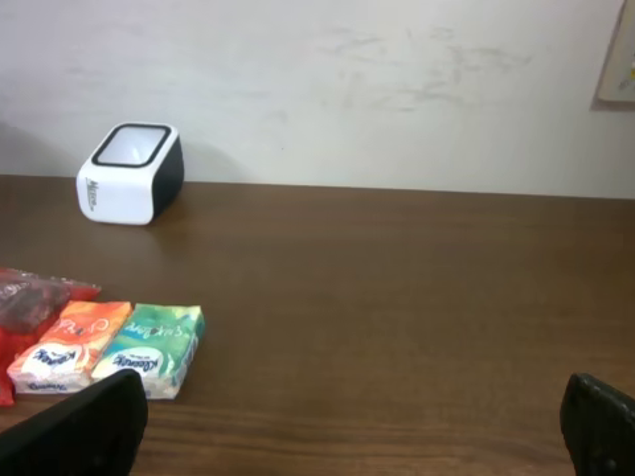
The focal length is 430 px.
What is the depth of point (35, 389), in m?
0.28
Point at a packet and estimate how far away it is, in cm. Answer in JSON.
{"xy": [151, 349], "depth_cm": 29.3}
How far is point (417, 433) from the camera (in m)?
0.28
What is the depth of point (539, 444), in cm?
27.5
